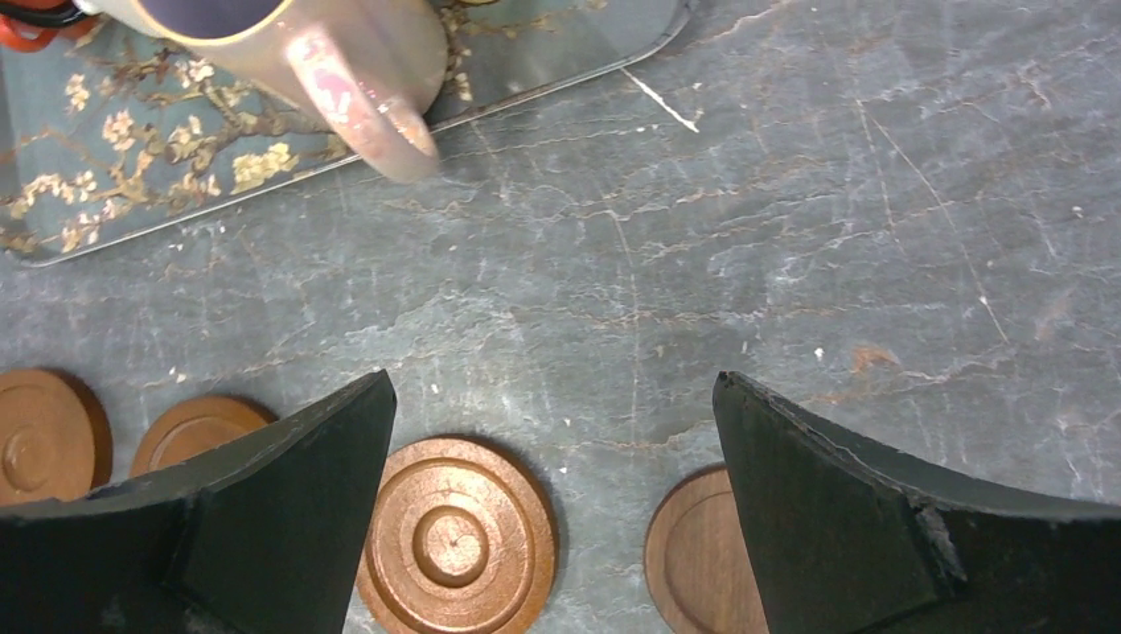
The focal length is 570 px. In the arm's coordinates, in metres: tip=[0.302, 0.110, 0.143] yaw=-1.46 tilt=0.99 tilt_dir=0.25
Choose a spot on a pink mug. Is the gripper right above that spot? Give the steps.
Pink mug: pixel (348, 56)
Going straight down, the gripper lands at: (612, 377)
Offset right in the picture ≈ -0.094 m
Offset up in the picture ≈ 0.129 m
Picture right, in the arm's axes = (cos(yaw), sin(yaw)) = (cos(-1.46), sin(-1.46)) = (0.111, -0.994)
Picture up, in the arm's axes = (-sin(yaw), cos(yaw)) = (0.994, 0.111)
Move = offset right × picture right + offset up × picture up = -0.094 × (0.111, -0.994) + 0.129 × (0.994, 0.111) = (0.118, 0.108) m
Goal = tip + move = (0.302, 0.110) + (0.118, 0.108) = (0.420, 0.218) m
Distance to move = √(0.118² + 0.108²) = 0.160 m
Lined up (within 0.02 m)? 0.160 ≥ 0.02, so no
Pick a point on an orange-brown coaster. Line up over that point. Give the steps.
Orange-brown coaster: pixel (456, 564)
Going straight down, the gripper lands at: (612, 377)
Offset right in the picture ≈ -0.079 m
Offset up in the picture ≈ -0.094 m
Picture right, in the arm's axes = (cos(yaw), sin(yaw)) = (cos(-1.46), sin(-1.46)) = (0.111, -0.994)
Picture up, in the arm's axes = (-sin(yaw), cos(yaw)) = (0.994, 0.111)
Move = offset right × picture right + offset up × picture up = -0.079 × (0.111, -0.994) + (-0.094) × (0.994, 0.111) = (-0.102, 0.068) m
Goal = tip + move = (0.302, 0.110) + (-0.102, 0.068) = (0.200, 0.178) m
Distance to move = √((-0.102)² + 0.068²) = 0.123 m
Lined up already (within 0.02 m)? 0.123 ≥ 0.02, so no
